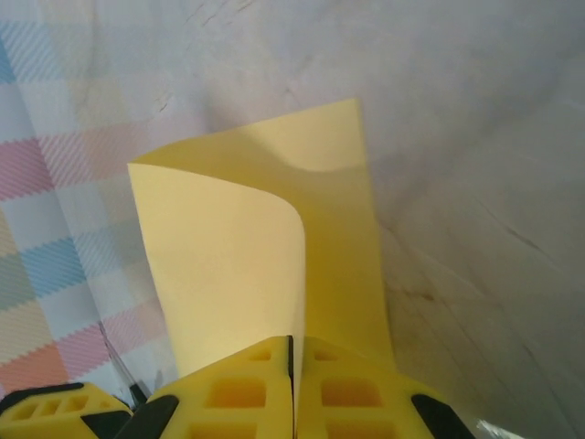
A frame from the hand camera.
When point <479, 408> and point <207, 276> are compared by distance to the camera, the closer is point <479, 408>.
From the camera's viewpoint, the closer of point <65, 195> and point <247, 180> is point <247, 180>.
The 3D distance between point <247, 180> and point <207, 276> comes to 3.9 cm.
